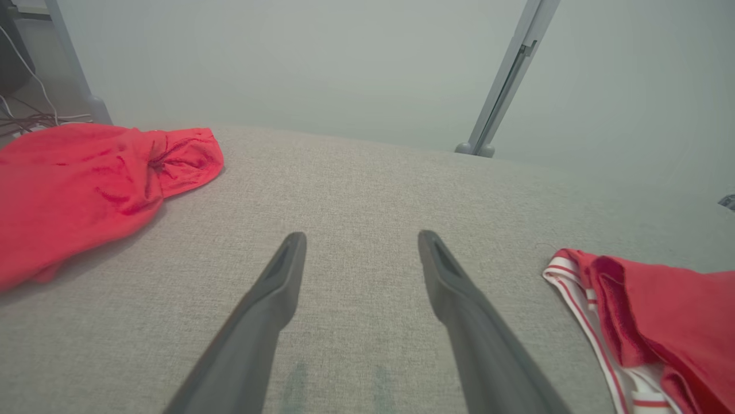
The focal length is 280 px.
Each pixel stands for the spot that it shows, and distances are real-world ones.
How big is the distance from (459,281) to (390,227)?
0.186m

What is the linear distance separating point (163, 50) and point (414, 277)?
2.426 ft

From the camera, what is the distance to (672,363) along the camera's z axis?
0.169 m

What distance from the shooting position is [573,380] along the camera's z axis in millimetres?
183

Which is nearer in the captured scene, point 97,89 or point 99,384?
point 99,384

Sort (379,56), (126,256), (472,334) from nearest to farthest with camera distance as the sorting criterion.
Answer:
(472,334) → (126,256) → (379,56)

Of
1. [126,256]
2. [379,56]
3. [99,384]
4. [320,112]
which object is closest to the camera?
[99,384]

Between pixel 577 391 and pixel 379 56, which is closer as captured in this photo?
pixel 577 391

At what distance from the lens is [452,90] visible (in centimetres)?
70.2

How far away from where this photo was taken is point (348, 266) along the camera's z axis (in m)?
0.225

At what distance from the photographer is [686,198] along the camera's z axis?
47.5 cm

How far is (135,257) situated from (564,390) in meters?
0.312

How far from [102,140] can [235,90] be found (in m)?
0.447

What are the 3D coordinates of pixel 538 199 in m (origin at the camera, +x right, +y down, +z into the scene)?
(0.212, -0.004, 0.350)

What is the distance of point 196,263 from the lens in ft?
0.686

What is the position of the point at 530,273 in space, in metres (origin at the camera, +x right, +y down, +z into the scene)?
(0.142, 0.062, 0.246)

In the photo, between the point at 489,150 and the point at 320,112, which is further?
the point at 489,150

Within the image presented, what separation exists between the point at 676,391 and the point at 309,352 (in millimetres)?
230

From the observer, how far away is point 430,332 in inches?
7.63

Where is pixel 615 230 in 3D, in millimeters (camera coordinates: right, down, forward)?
(288, 33, 322)

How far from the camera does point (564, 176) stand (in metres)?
0.428

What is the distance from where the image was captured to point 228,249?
222 millimetres

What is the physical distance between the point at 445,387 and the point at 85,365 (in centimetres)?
20.9
